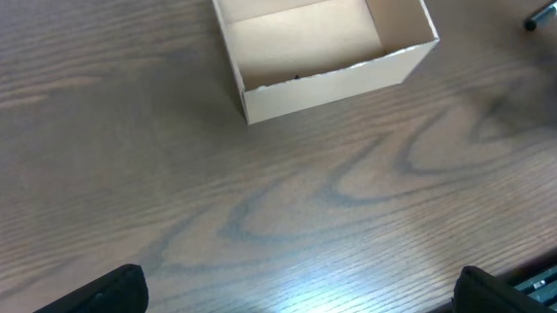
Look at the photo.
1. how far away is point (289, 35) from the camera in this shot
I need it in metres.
Around 0.410 m
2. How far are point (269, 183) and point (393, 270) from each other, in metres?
Around 0.166 m
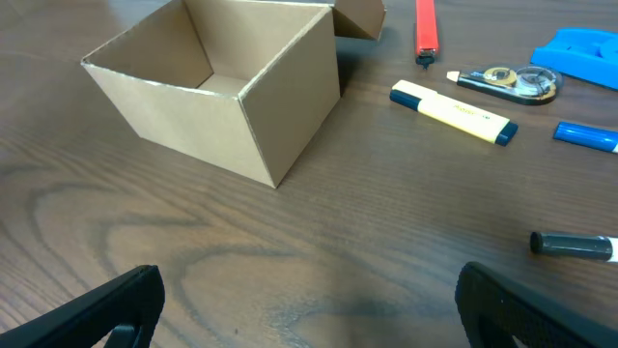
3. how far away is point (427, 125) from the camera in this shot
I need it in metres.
Around 0.297 m
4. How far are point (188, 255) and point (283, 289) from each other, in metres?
Around 0.084 m
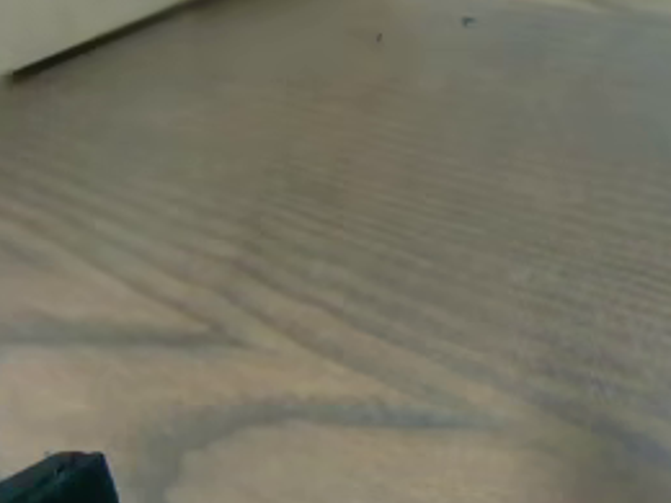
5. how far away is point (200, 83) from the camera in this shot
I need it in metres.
Around 0.368 m
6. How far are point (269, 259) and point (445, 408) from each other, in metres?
Around 0.088 m
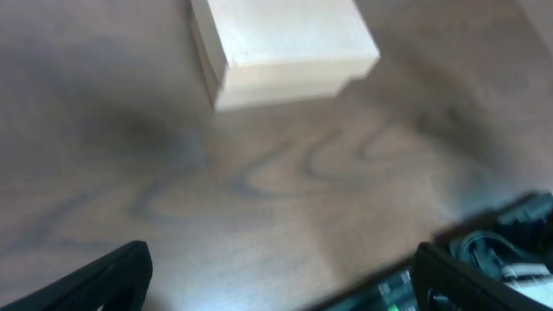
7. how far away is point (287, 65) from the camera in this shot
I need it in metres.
Around 0.304 m
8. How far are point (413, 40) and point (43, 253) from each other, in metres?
Around 0.649 m
